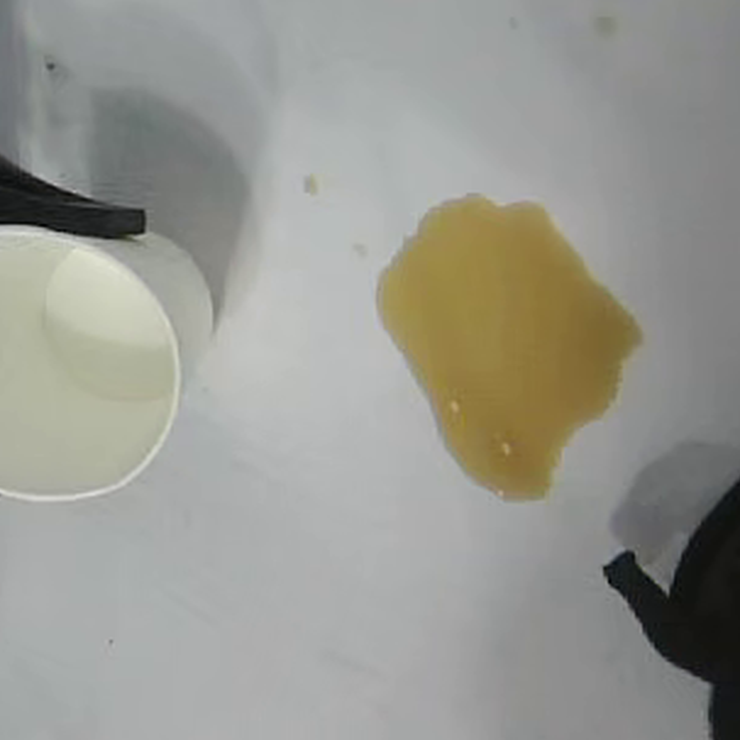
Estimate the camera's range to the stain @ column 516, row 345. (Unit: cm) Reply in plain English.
Seen from the camera, the stain @ column 516, row 345 lies at a depth of 30.1 cm.
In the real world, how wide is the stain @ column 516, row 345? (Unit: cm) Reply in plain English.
The stain @ column 516, row 345 is roughly 6.3 cm across.
